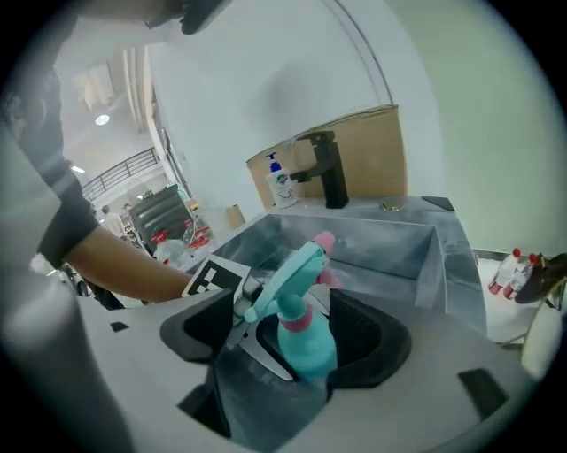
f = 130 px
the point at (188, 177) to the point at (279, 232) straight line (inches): 75
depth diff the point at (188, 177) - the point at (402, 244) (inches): 56
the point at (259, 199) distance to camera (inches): 29
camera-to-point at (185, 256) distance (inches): 37
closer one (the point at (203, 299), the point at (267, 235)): point at (203, 299)
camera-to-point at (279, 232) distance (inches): 17
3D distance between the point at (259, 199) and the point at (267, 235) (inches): 15
